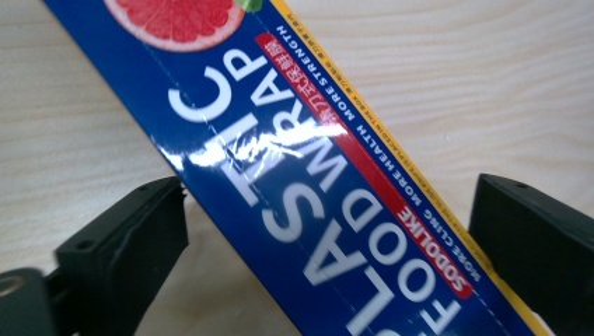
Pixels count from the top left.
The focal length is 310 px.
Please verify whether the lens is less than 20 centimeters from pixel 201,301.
Yes
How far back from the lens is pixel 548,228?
Measured from the camera, pixel 548,228 is 6.5 centimeters away.
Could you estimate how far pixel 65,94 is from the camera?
Along the camera's viewing axis, pixel 65,94 is 10.9 centimeters out.
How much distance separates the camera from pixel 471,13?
The distance from the camera to pixel 471,13 is 18.2 centimeters.
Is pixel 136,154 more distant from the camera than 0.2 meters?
No
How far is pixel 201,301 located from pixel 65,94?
Between pixel 201,301 and pixel 65,94, the distance is 9.0 centimeters.
